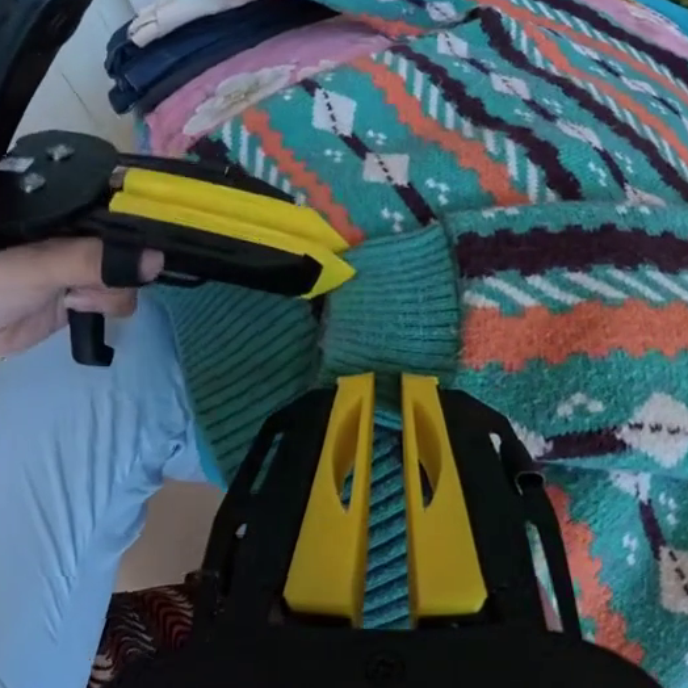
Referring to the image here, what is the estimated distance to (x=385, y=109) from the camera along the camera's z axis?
0.259 metres

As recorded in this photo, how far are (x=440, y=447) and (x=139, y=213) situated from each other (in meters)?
0.143

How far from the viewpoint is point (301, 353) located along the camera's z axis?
0.178m

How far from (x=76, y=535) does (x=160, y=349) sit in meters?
0.168

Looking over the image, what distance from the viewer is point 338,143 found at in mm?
253

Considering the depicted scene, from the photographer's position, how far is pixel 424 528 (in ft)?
0.218

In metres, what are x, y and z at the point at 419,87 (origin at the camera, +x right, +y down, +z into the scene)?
(0.056, -0.215, 0.264)

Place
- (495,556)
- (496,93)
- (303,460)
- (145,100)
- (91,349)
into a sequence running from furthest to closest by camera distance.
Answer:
(145,100) → (496,93) → (91,349) → (303,460) → (495,556)

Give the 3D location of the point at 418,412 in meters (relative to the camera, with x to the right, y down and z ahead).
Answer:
(0.021, 0.019, 0.101)

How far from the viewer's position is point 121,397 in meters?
0.267

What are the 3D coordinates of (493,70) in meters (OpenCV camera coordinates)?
(0.124, -0.251, 0.265)

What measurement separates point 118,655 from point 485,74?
677 mm

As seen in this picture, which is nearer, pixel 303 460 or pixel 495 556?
pixel 495 556

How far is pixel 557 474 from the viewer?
0.442ft

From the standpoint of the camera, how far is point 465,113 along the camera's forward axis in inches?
9.59

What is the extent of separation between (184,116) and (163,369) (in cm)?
29.6

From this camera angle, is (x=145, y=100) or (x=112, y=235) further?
(x=145, y=100)

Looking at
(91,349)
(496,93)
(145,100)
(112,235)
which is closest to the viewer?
(112,235)

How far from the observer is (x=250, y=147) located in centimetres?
27.7

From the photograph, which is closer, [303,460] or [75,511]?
[303,460]

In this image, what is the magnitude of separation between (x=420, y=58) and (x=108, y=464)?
437 millimetres

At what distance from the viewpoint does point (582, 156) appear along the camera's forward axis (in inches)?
8.29

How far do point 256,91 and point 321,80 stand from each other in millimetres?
89
